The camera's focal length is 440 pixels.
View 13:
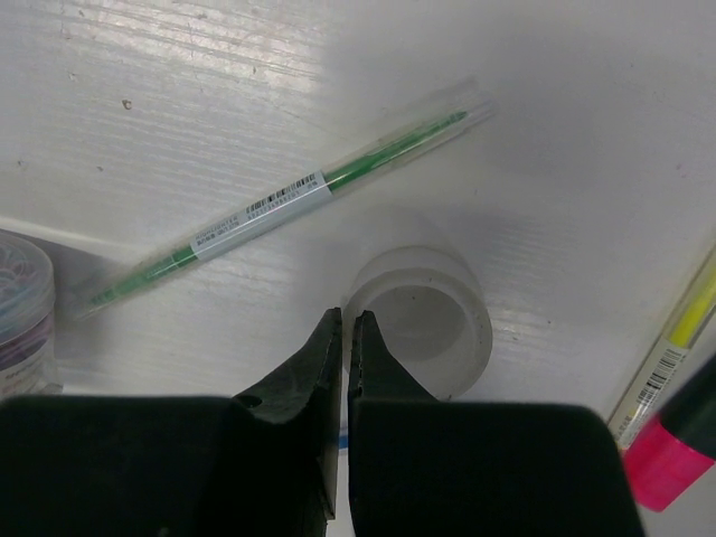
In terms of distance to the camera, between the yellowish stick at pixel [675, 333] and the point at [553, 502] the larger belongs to the yellowish stick at pixel [675, 333].
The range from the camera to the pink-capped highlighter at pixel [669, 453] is 16.8 centimeters.
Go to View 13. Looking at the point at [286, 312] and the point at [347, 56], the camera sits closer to the point at [347, 56].
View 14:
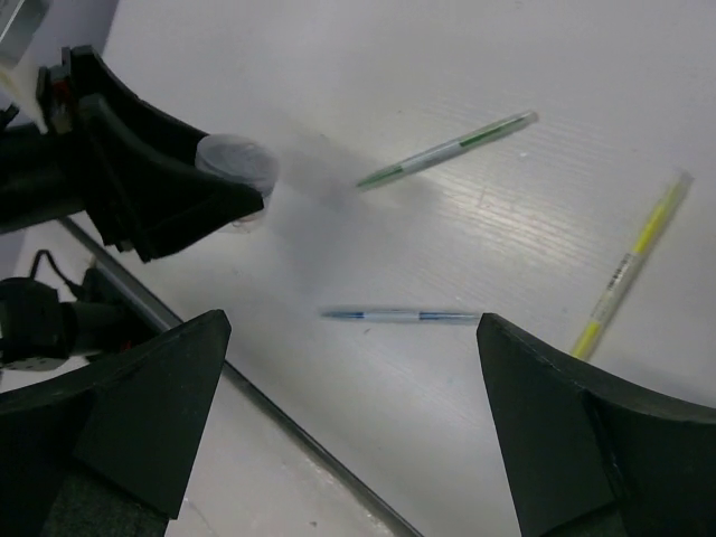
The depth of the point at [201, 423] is 13.0 centimeters.
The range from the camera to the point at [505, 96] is 31.1 centimeters.
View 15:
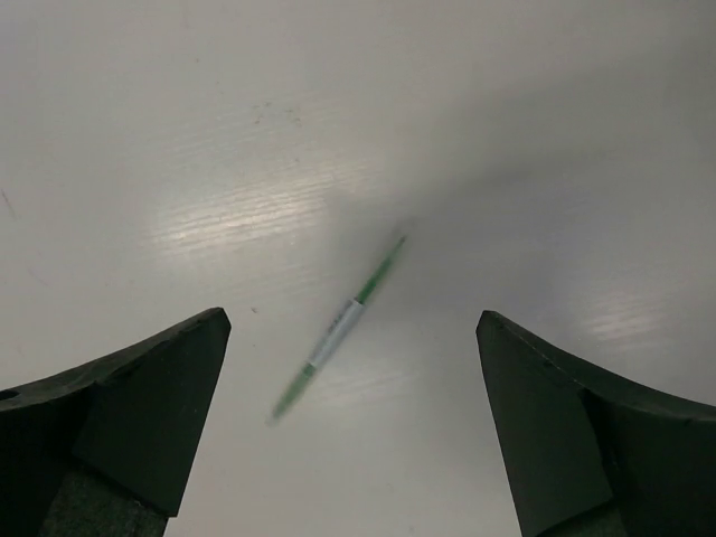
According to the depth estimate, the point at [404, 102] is 23.4 centimeters from the camera.
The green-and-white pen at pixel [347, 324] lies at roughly 26.0 centimeters from the camera.
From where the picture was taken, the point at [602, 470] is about 7.1 centimeters away.
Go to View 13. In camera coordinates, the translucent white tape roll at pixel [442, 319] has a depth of 16.0 centimeters.
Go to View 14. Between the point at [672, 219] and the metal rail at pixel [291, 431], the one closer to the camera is the point at [672, 219].
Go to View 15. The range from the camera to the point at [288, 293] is 25.8 centimeters.
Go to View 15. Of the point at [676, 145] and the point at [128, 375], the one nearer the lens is the point at [128, 375].
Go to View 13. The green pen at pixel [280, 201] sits 14.0 centimeters from the camera.
